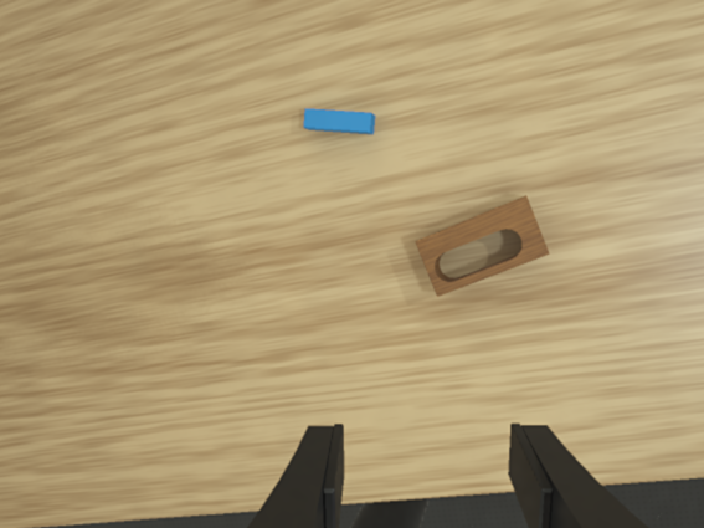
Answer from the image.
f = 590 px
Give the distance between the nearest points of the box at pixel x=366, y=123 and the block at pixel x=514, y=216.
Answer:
8.7 cm
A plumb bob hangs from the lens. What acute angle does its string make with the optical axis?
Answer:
17 deg
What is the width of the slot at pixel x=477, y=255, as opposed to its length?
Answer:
2.2 cm
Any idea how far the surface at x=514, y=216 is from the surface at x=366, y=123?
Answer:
12.9 cm
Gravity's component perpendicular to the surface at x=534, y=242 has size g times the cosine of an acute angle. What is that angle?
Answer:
0 deg
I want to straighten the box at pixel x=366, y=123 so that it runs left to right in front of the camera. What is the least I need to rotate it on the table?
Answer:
5 deg
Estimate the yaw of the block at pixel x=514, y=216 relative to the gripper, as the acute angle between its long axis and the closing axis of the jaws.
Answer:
22 deg
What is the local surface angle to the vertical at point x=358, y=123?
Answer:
89 deg
